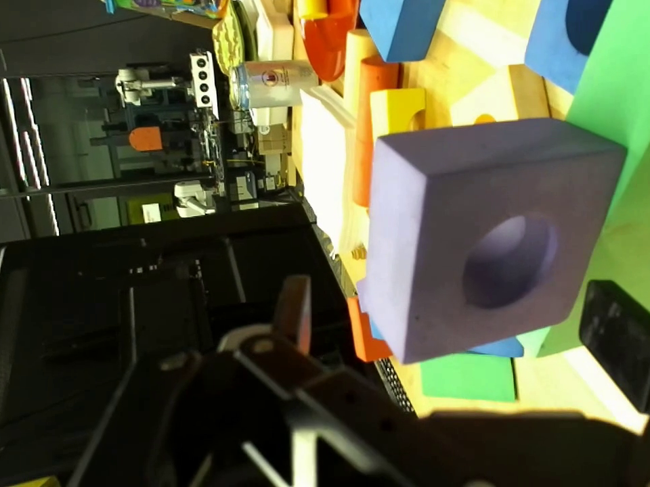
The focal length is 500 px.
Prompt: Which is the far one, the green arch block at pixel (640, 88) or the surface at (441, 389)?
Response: the surface at (441, 389)

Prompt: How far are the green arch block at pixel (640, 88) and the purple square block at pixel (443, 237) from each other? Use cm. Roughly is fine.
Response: about 8 cm

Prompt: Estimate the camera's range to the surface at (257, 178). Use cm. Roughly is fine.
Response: about 476 cm

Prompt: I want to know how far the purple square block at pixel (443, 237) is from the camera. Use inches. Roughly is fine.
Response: about 6 in

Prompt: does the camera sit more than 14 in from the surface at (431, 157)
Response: no

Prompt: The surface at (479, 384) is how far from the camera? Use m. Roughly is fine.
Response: about 0.38 m

